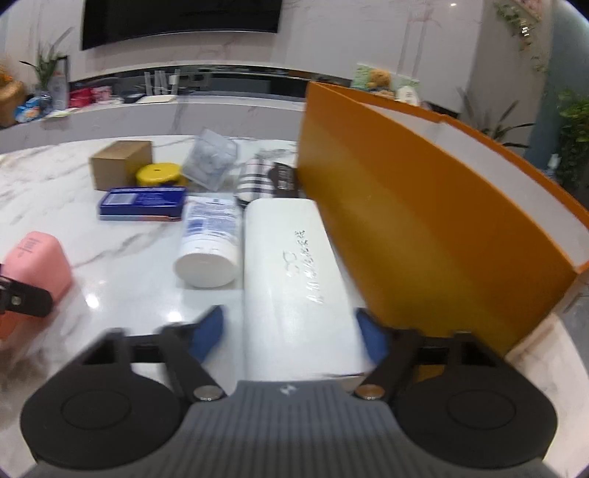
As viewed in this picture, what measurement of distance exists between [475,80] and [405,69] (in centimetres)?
50.1

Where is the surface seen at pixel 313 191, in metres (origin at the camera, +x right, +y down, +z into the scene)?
(0.022, -0.056, 0.265)

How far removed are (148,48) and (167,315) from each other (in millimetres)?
1662

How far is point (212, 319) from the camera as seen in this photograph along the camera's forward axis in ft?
0.382

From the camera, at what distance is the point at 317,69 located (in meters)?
1.243

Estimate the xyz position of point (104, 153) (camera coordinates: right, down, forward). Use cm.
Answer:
(-20.6, -10.5, 24.1)

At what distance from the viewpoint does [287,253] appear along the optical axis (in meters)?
0.164

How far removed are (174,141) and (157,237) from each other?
0.259 metres

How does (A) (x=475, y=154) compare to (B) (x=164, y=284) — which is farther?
(A) (x=475, y=154)

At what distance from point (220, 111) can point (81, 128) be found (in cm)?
85.1

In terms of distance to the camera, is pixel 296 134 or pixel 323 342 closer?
pixel 323 342

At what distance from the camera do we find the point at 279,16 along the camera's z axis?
972 mm

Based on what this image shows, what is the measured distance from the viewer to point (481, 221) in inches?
3.31

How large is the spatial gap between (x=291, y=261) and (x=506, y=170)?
0.901 feet

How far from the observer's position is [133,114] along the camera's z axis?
1.113 metres

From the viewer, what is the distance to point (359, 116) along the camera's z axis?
16.7 centimetres

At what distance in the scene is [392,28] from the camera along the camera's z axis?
105.3cm

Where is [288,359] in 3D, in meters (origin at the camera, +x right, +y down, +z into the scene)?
(-0.001, 0.047, 0.112)

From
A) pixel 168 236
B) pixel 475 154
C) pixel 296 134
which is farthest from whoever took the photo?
pixel 296 134

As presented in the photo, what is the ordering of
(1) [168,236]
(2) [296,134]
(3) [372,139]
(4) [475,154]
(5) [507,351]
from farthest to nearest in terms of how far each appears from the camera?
(2) [296,134]
(4) [475,154]
(1) [168,236]
(3) [372,139]
(5) [507,351]

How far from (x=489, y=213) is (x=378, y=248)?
3.32 inches

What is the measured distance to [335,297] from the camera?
13.1 cm

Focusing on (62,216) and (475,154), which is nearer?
(62,216)
